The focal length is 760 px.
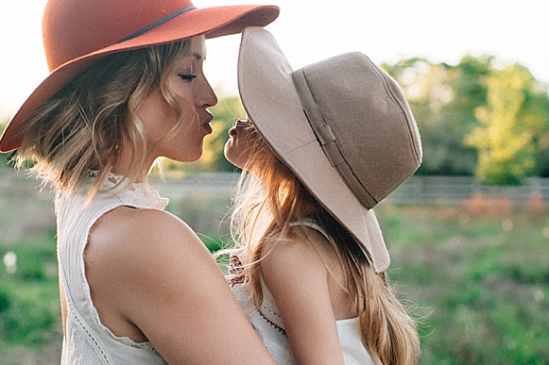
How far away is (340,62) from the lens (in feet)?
5.37

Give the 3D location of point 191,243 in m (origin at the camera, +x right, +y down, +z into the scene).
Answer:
(-0.14, 0.10, 1.31)

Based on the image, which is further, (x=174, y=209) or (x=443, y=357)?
(x=174, y=209)

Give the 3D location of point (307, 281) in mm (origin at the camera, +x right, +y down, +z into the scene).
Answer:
(64, 194, 1521)

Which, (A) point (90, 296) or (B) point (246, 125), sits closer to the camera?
(A) point (90, 296)

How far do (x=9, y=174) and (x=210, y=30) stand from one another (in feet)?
99.7

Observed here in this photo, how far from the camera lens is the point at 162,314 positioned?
1.28 m

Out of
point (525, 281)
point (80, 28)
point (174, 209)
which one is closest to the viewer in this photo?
point (80, 28)

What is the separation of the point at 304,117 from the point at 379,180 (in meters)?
0.21

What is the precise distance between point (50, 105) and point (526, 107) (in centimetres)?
3149

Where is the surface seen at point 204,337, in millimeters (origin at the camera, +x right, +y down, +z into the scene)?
(-117, 256, 1274)

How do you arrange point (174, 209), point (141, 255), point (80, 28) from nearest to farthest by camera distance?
point (141, 255)
point (80, 28)
point (174, 209)

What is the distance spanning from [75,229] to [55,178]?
0.22 meters

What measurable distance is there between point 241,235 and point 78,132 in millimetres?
533

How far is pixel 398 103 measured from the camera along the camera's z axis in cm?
165

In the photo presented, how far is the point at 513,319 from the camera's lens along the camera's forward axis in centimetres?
861

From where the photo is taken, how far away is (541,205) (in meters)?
22.7

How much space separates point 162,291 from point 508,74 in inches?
1224

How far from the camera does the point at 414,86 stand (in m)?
25.8

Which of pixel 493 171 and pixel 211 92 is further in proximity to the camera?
pixel 493 171

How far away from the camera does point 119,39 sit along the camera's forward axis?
1.52 m

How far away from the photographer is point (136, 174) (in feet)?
4.98

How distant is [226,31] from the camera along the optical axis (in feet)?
5.26
